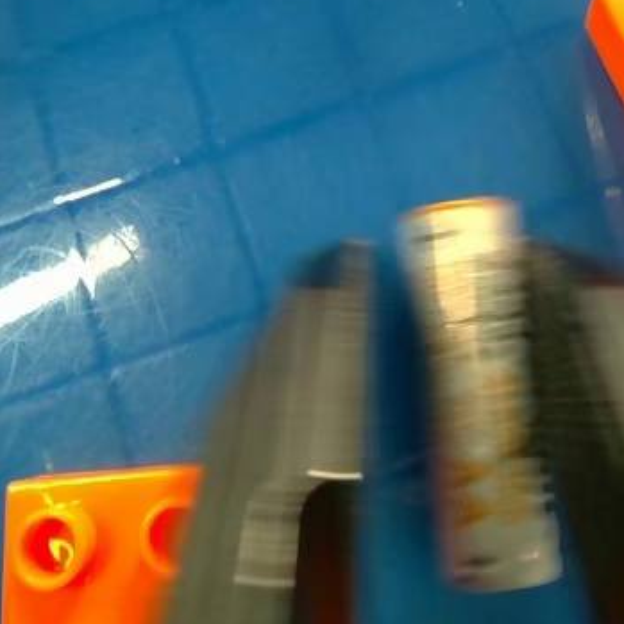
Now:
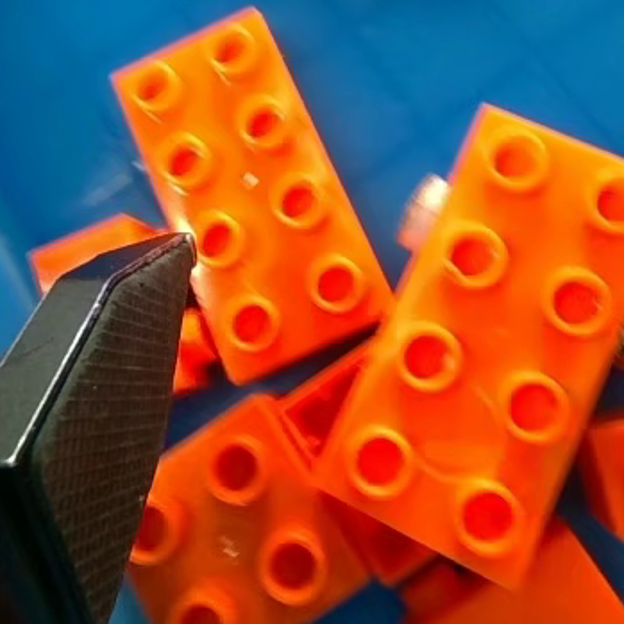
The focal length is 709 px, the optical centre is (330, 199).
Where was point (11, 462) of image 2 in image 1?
on the gripper
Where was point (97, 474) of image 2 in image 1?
on the gripper
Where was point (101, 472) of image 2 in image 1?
on the gripper
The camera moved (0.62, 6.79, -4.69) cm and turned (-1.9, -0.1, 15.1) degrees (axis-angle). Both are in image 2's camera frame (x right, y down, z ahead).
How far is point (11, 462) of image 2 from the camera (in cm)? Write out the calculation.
In image 1: it moves with the camera, so can't triangulate
Estimated depth ≈ 5.5 cm
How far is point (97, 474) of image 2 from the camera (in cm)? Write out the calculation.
In image 1: it moves with the camera, so can't triangulate
Estimated depth ≈ 6.8 cm
